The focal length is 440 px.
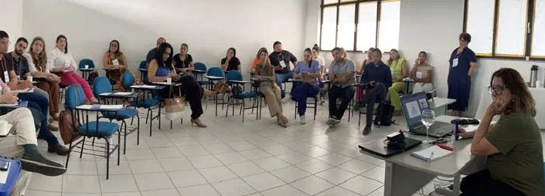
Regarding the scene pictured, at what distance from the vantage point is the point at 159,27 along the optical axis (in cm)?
943

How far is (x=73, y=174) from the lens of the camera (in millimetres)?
3914

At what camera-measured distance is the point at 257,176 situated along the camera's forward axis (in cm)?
421

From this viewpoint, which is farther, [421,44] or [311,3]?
[311,3]

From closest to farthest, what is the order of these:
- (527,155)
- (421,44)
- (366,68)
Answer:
(527,155) < (366,68) < (421,44)

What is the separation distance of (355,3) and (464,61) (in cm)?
322

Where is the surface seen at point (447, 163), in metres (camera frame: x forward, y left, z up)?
(2.46, -0.92, -0.36)

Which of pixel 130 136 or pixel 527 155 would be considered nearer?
pixel 527 155

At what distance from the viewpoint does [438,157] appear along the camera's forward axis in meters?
2.54

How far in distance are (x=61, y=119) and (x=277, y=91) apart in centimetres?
363

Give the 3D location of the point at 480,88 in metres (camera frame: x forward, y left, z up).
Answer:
(8.25, -3.62, 0.15)

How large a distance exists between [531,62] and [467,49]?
1.06 m

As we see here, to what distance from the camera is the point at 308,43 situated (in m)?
11.8

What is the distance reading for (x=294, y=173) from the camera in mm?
4379

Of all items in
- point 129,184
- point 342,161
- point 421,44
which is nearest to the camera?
point 129,184

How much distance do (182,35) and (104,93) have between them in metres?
4.97

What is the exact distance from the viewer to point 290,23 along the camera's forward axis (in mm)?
11490

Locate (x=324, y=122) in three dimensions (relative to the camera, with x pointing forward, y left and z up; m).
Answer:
(7.46, -0.83, -0.41)

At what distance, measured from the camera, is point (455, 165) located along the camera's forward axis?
2433 millimetres

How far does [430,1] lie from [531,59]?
1985mm

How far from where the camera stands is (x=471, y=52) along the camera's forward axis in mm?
8013

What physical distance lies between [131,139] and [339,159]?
2.59m
